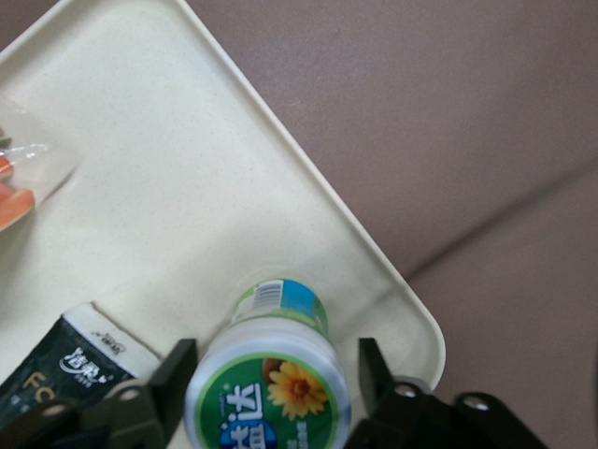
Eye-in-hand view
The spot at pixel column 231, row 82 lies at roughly 7.2 inches from the camera.
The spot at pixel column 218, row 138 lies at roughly 7.3 inches from the camera.
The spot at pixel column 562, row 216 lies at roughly 7.6 inches from the camera.
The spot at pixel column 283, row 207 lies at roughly 7.5 inches from the camera.
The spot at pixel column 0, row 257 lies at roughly 7.5 inches from the camera.
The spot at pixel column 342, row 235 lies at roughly 7.5 inches from the camera.
